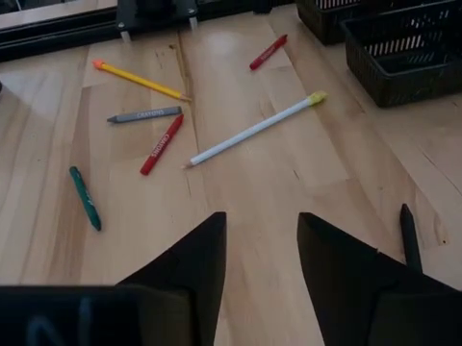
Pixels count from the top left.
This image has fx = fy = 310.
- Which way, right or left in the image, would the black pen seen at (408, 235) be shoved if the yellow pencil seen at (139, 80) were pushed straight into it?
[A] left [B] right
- [B] right
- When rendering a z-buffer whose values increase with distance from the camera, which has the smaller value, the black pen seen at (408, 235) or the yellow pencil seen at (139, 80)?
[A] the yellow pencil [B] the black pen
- [B] the black pen
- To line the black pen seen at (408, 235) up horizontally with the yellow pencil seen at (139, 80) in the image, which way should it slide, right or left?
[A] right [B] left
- [B] left
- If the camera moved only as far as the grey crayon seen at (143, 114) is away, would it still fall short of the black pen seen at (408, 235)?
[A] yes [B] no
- [B] no
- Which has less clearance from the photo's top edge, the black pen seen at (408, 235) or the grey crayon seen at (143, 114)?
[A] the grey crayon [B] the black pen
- [A] the grey crayon
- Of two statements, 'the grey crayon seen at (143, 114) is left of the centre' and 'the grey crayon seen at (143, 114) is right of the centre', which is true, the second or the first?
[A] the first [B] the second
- [A] the first
